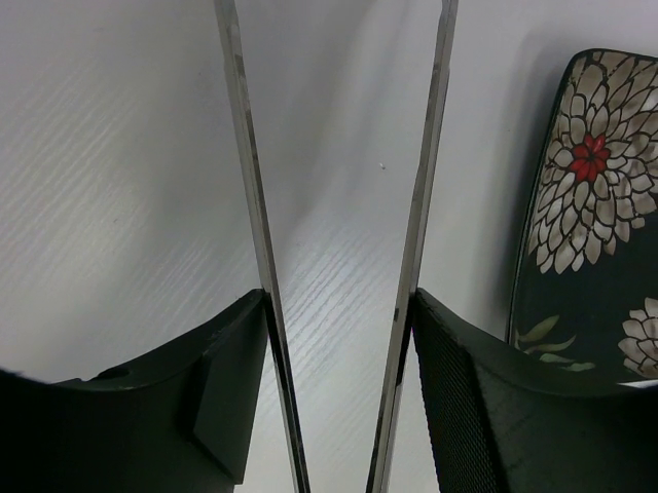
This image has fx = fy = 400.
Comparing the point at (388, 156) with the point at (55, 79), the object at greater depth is the point at (388, 156).
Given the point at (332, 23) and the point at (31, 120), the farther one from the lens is the point at (332, 23).
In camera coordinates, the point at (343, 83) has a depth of eight inches.
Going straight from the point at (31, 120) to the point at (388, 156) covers six inches.
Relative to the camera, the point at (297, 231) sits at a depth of eight inches.
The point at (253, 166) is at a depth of seven inches.
